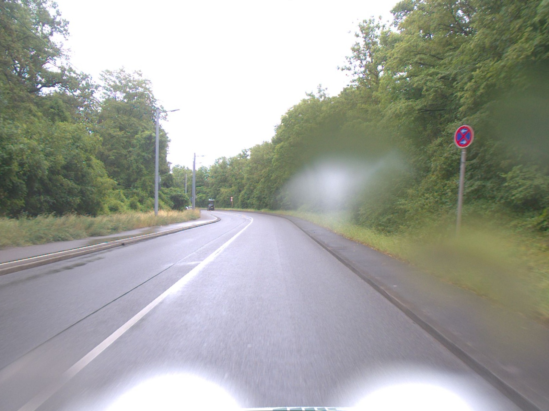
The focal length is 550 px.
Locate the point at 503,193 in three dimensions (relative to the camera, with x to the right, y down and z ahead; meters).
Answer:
(6.97, -0.34, 16.70)

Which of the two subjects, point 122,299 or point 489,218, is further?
point 489,218

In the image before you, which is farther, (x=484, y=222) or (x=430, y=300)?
(x=484, y=222)

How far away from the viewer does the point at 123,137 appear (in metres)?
67.1

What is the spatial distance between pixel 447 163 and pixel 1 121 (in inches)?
788

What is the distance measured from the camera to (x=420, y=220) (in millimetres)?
19626

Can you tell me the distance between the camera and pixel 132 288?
34.1ft

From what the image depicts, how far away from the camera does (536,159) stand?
50.0 feet

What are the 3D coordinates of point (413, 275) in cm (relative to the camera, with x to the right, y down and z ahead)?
(275, 134, 1093)

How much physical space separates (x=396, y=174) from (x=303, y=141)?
182ft

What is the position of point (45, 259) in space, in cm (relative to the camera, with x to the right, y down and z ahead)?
(-590, 132, 1443)

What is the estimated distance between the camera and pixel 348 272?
12464 mm

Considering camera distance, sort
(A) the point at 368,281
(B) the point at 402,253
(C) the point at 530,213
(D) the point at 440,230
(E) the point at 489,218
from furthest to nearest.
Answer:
(D) the point at 440,230
(E) the point at 489,218
(C) the point at 530,213
(B) the point at 402,253
(A) the point at 368,281

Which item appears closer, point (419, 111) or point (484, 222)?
point (484, 222)

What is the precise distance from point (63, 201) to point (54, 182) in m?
1.44

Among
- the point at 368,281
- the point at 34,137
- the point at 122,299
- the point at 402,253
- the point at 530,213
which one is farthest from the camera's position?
the point at 34,137

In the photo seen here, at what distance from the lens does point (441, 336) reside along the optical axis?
6.40 m

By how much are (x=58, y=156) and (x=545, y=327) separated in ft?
88.1

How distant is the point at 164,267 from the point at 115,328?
6.85 meters

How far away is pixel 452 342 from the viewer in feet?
19.6

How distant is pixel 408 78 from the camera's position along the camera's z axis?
27191 millimetres

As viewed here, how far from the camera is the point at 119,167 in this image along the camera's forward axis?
6417 cm

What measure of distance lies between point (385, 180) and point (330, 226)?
276 inches
